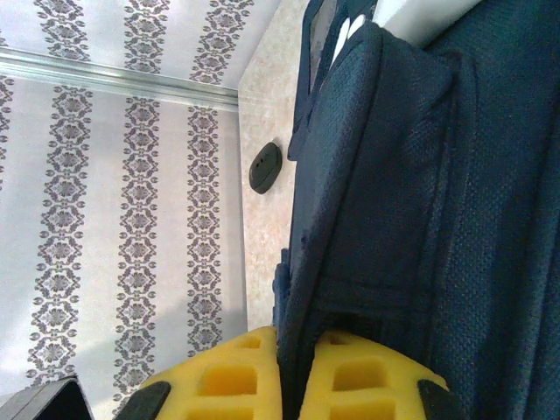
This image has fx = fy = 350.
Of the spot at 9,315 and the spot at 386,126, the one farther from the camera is the spot at 9,315.
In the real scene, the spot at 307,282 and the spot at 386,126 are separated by 0.041 metres, point to point.
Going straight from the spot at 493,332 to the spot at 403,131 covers 0.054 metres.
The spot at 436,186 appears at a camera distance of 0.089 metres.
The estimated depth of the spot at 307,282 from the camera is 0.076 metres.
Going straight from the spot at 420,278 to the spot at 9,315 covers 0.717 metres.
